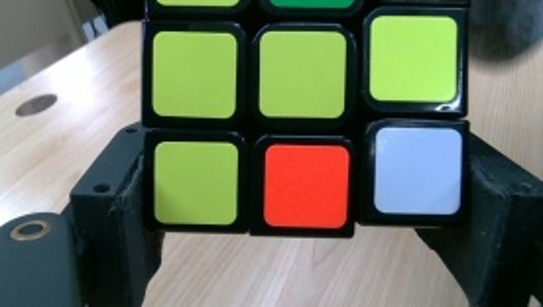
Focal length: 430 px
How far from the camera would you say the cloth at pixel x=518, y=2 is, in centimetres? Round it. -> About 13 cm.
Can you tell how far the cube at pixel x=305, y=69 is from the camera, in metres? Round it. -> Around 0.08 m.
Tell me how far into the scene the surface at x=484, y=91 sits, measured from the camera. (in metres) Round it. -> Maybe 0.36 m.
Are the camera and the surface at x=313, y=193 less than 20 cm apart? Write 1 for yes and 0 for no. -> 1
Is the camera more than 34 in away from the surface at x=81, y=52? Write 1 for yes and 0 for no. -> 0
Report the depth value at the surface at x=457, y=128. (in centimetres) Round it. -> About 8 cm from the camera.
